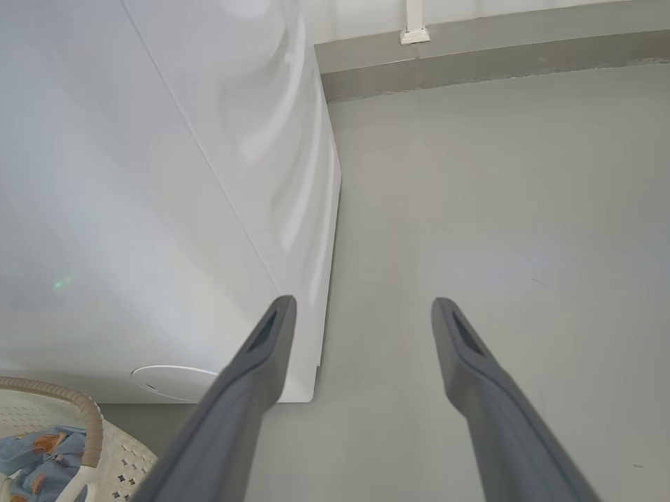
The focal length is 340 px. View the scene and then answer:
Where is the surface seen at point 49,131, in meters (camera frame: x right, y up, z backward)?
(-0.104, 0.043, -0.126)

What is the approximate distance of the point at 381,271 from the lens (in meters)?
0.485

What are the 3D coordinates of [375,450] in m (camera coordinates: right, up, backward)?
(0.039, -0.195, -0.332)

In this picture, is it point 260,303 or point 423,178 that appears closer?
point 260,303

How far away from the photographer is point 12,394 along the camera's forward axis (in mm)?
317

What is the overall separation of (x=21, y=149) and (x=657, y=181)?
710 millimetres

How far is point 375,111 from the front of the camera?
81.2 centimetres

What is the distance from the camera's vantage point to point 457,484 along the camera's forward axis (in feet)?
0.977

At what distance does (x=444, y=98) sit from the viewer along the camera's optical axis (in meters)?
0.790

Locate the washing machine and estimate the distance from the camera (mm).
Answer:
[116, 175], 140 mm

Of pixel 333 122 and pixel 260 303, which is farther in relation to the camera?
pixel 333 122

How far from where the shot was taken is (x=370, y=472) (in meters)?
0.321

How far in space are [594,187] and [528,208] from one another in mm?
113

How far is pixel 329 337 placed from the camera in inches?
16.92

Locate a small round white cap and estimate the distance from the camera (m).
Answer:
(175, 382), 0.316 m

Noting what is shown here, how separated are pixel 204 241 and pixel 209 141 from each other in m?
0.058

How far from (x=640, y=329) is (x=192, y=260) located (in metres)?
0.447

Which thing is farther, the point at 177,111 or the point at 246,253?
the point at 246,253

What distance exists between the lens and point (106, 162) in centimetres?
13.6
